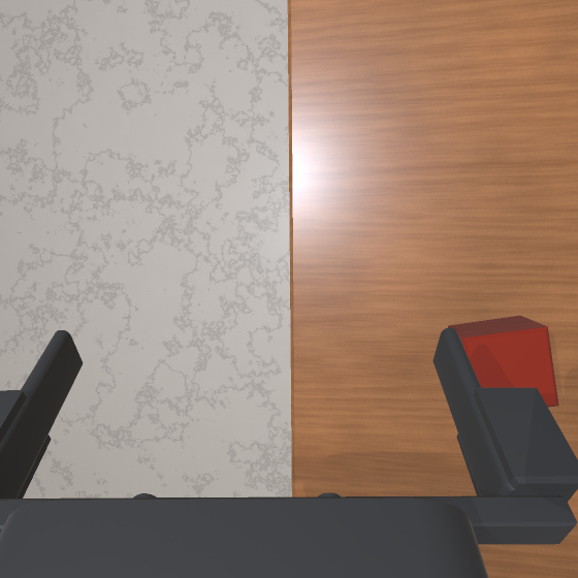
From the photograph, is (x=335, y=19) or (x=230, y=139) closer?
(x=335, y=19)

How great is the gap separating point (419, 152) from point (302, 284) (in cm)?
8.1

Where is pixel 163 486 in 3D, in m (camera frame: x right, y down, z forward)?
(-0.317, 0.499, 1.099)

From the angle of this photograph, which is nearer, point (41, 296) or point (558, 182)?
point (558, 182)

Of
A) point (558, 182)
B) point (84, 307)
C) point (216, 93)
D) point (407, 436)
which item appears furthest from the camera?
point (84, 307)

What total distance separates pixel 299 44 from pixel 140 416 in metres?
1.058

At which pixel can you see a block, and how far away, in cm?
[511, 354], 17.1 cm

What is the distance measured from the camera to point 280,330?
1.015 meters

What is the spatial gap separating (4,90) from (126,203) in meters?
0.420

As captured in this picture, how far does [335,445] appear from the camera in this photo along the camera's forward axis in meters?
0.218

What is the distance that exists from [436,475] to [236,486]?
37.93 inches

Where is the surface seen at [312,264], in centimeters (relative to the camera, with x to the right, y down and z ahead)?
(1.1, -1.2, 21.2)

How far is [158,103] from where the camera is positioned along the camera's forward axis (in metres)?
1.012

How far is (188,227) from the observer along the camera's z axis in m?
1.028

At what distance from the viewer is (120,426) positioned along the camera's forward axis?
3.619ft

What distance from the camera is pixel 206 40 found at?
0.982 meters

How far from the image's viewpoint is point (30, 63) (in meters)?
1.053

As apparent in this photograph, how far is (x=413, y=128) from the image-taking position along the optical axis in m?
0.199
